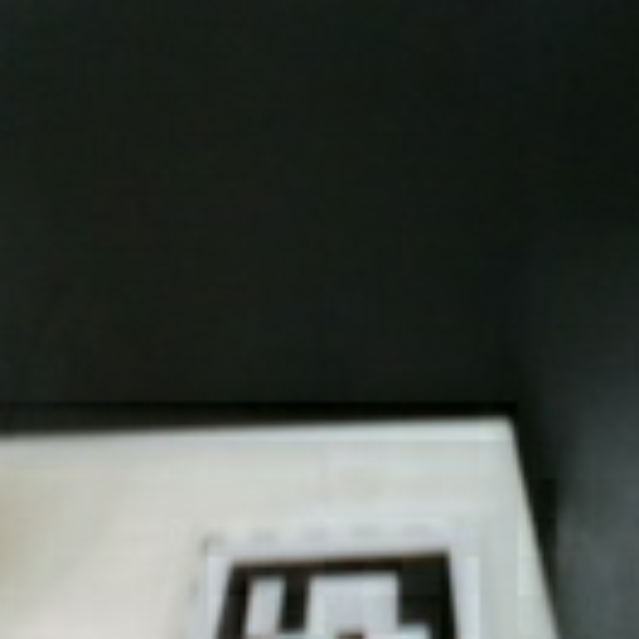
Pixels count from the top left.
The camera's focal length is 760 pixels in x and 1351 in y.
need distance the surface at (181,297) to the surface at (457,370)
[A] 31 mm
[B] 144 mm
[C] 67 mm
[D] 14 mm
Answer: A
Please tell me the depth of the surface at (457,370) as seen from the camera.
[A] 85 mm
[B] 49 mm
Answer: A
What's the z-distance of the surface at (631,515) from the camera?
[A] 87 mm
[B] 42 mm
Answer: A
